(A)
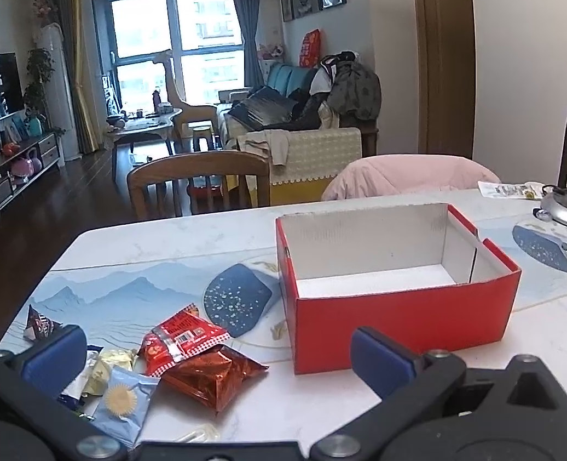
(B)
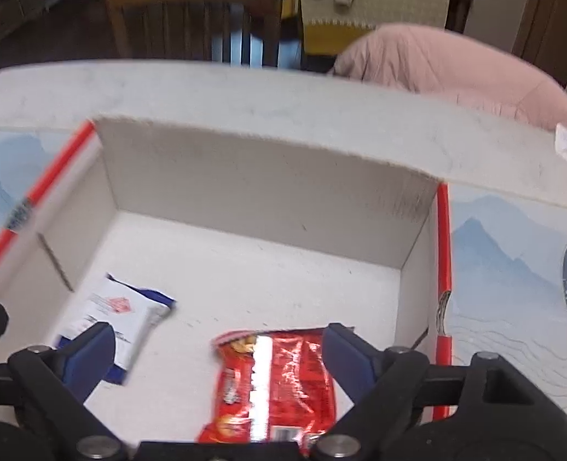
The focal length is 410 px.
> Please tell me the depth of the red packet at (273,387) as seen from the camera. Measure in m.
0.243
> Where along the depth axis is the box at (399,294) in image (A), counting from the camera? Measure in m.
0.406
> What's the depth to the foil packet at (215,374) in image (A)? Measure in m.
0.385
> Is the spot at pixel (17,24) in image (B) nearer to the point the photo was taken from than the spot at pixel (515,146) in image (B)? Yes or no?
no
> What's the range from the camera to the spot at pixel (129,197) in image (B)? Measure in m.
0.352
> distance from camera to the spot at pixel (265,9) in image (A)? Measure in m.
4.464
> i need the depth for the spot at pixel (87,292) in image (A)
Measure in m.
0.609
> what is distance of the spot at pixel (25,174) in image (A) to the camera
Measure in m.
3.294
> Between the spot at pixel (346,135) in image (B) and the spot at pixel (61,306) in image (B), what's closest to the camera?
spot at pixel (61,306) in image (B)
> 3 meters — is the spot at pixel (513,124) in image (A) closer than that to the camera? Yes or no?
yes
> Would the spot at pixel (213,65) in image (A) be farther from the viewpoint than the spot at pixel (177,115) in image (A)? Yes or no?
yes
